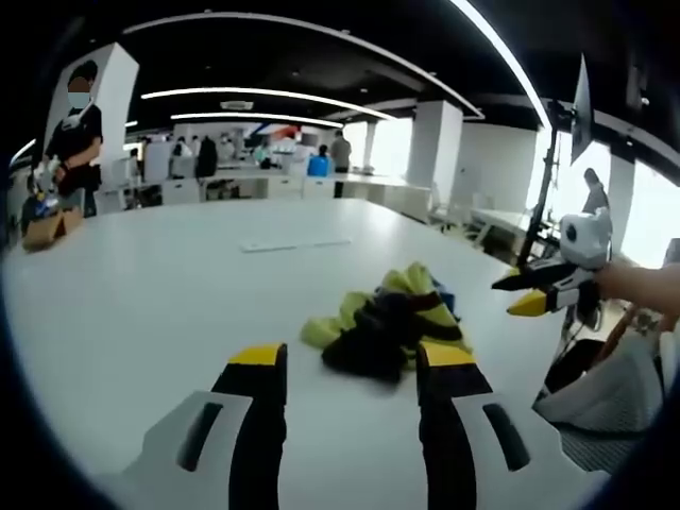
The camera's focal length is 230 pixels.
<question>Less than 0.7 meters between the lens and the white table at pixel 159,276?</question>
<answer>Yep</answer>
<question>Compute the depth of the crumpled garment at pixel 388,324 in camera coordinates. Use metres.</question>
<answer>0.3</answer>
<question>what is distance between the crumpled garment at pixel 388,324 and the spot at 342,201
Use metres.</question>
<answer>1.0</answer>
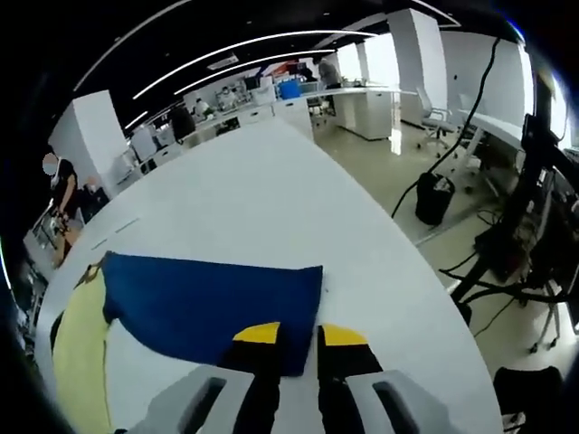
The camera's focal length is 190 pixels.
<question>Less than 0.8 meters between the lens and the spot at 276,95?</question>
<answer>Nope</answer>
<question>Compute the depth of the spot at 303,218 in camera coordinates. Use metres.</question>
<answer>0.2</answer>
<question>what is distance between the spot at 277,125 and the counter at pixel 271,199
Use metres.</question>
<answer>0.5</answer>
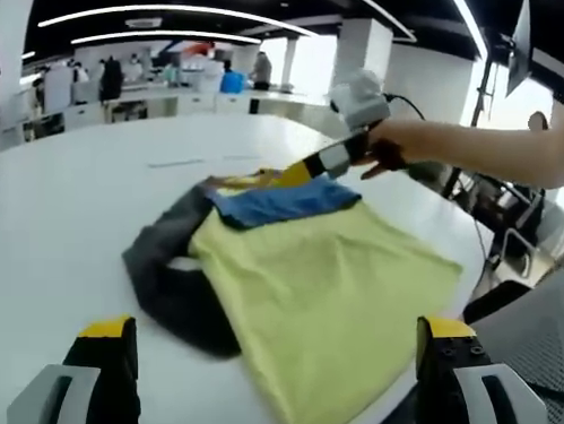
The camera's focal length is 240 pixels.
<question>Less than 3 meters between the lens and the spot at 270,35?</question>
<answer>Nope</answer>
<question>Compute the depth of the spot at 242,235 in camera coordinates. Use metres.</question>
<answer>0.3</answer>
<question>what is distance between the spot at 242,235 and the spot at 198,404
Use metres.</question>
<answer>0.2</answer>
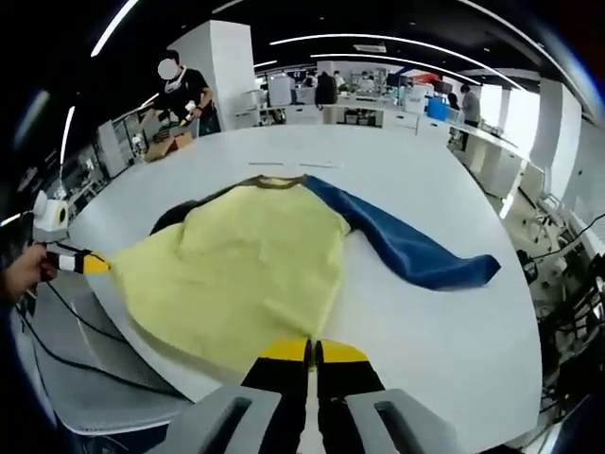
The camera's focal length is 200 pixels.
<question>Less than 2.8 meters between the lens and the spot at 390,119?</question>
<answer>Yep</answer>
<question>Compute the depth of the spot at 203,345 in camera coordinates. Use metres.</question>
<answer>0.2</answer>
<question>what is distance between the garment at pixel 255,274 and the white table at pixel 425,322
Use metres.</question>
<answer>0.2</answer>
